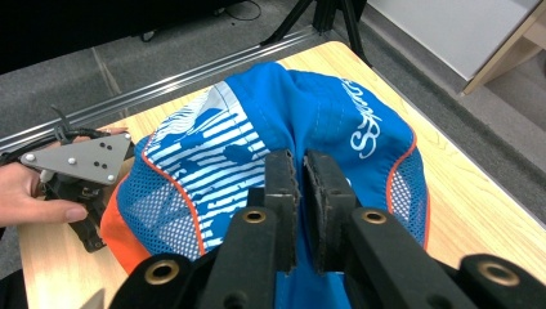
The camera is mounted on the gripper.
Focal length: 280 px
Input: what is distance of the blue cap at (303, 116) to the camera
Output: 0.4ft
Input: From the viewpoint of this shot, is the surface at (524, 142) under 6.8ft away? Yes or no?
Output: Yes
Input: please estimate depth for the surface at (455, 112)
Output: 4.4ft
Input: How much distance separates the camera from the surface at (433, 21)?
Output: 4.3ft
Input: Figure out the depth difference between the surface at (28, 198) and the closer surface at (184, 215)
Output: 0.4ft
